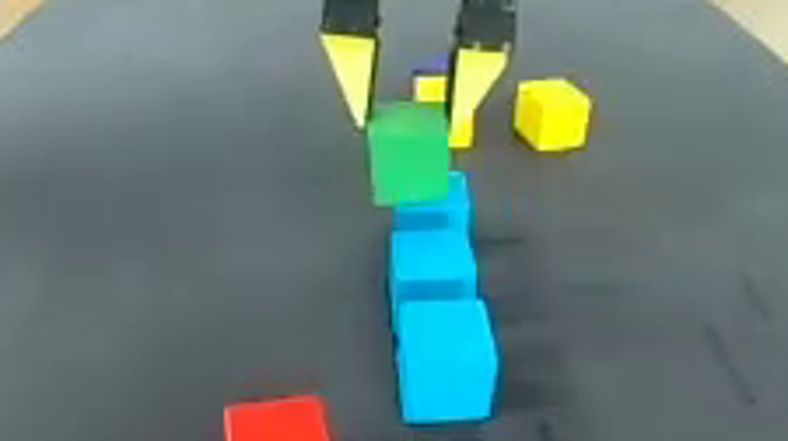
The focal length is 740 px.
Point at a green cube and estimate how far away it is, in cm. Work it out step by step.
Location: (408, 138)
Edges: (409, 103), (409, 201)
Size in pixels = 201 - 103 = 98 px
Real size ≈ 3.8 cm
Depth = focal length · real size / size in pixels = 740 · 3.8 / 98 = 28.7 cm
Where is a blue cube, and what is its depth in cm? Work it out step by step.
Location: (446, 341)
Edges: (446, 302), (446, 421)
Size in pixels = 421 - 302 = 119 px
Real size ≈ 4.0 cm
Depth = focal length · real size / size in pixels = 740 · 4.0 / 119 = 24.9 cm
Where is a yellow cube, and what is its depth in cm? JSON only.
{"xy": [555, 110], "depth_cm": 39.7}
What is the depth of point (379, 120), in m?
0.275
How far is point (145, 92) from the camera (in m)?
0.449
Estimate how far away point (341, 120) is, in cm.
42.3
